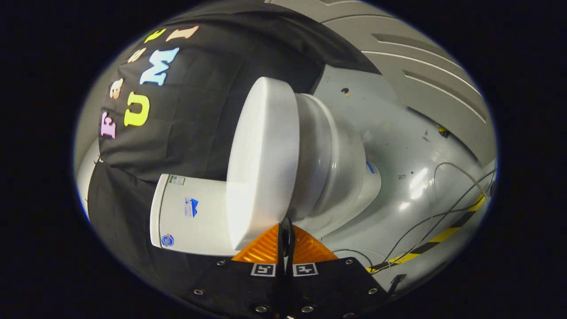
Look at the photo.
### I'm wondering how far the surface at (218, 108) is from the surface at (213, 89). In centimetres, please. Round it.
16 centimetres

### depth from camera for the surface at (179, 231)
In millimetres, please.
297 millimetres

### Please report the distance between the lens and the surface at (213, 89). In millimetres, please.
706 millimetres

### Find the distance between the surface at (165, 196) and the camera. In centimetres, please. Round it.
35 centimetres

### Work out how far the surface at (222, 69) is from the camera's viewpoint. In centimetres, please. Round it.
63 centimetres

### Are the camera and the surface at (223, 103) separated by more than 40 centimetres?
yep

